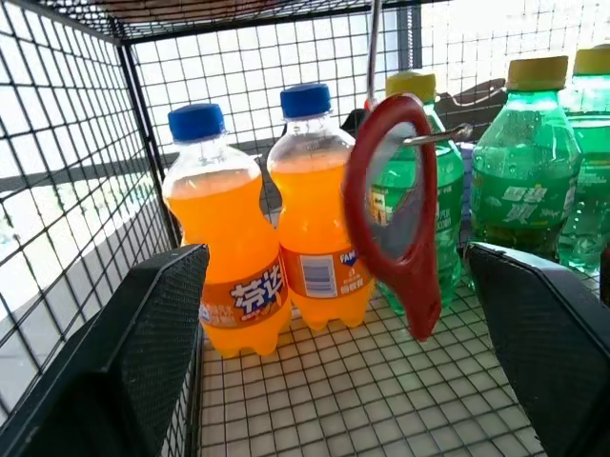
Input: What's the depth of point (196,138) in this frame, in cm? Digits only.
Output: 20.4
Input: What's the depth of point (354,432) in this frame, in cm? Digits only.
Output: 19.4
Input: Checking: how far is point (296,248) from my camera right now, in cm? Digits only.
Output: 23.5
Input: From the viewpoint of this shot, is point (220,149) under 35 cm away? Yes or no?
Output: Yes
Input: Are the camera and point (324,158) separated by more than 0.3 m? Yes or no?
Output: No
